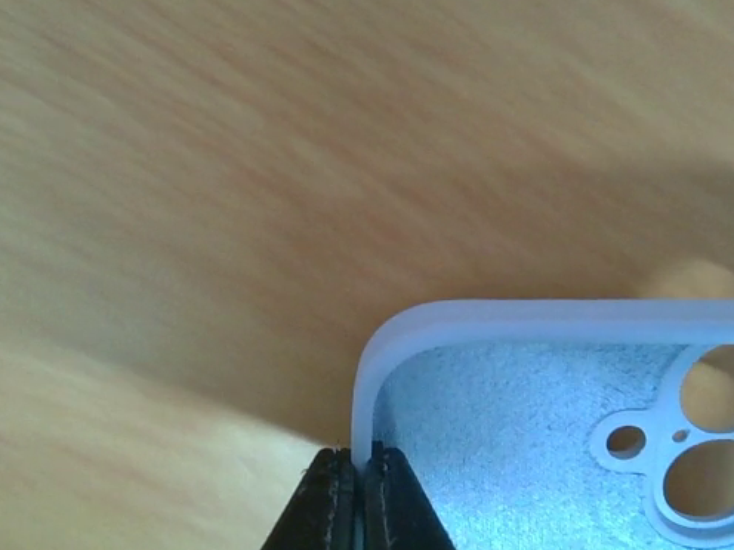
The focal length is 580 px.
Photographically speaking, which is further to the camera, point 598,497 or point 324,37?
point 598,497

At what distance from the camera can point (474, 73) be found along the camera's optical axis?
0.284ft

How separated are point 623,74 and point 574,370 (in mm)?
47

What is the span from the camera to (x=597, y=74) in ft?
0.287

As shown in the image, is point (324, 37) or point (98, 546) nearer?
point (324, 37)

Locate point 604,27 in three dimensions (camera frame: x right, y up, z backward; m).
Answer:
(0.035, 0.037, -0.086)

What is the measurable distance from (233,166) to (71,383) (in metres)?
0.048

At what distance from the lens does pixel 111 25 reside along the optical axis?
0.082 m

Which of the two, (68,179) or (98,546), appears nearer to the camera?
(68,179)

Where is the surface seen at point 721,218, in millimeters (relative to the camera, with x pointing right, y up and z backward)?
(58, 9, -96)

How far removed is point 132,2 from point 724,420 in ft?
0.386

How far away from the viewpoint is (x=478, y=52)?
8.6cm

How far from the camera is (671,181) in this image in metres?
0.093

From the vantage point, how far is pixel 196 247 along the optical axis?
9.2 centimetres

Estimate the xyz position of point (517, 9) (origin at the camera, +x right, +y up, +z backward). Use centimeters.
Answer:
(2.2, 3.9, -8.4)

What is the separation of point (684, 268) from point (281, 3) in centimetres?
7.7

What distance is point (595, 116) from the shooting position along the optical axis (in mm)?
90

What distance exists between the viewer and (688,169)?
0.093m

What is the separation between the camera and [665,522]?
0.353 feet

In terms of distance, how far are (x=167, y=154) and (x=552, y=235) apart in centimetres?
6.2

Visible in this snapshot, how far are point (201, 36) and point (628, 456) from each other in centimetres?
10.0
